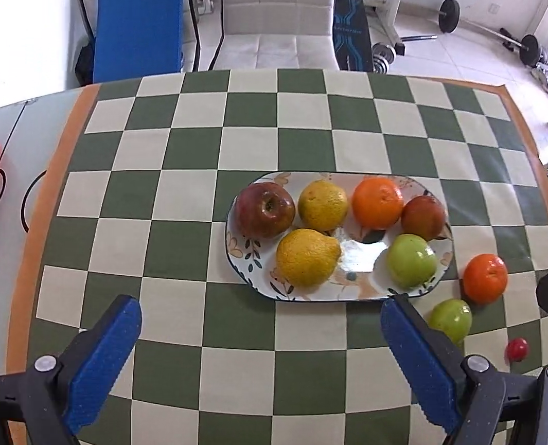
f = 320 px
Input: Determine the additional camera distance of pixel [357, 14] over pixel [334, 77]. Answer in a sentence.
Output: That's about 37.5 inches.
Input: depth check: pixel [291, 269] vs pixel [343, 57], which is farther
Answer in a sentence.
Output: It would be pixel [343, 57].
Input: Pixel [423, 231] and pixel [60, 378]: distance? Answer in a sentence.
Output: It comes to 13.6 inches.
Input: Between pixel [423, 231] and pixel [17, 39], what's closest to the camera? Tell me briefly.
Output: Pixel [423, 231], it seems.
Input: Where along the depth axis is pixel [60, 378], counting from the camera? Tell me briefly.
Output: Roughly 2.4 inches.
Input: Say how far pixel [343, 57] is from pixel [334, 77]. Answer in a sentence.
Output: The distance is about 41.6 inches.
